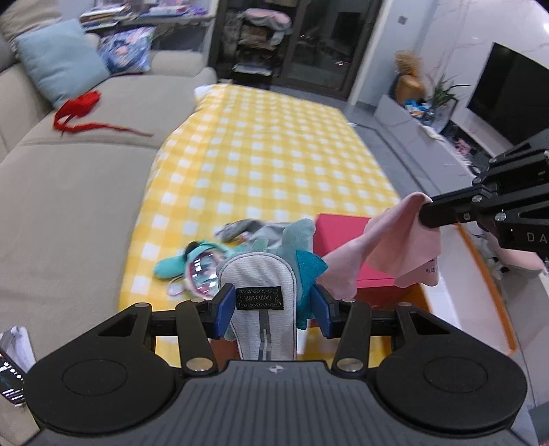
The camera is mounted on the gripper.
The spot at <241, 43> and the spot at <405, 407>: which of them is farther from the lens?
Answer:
spot at <241, 43>
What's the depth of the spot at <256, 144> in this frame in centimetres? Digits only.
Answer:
66.9
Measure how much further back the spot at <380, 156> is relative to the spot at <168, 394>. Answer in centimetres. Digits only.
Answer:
176.4
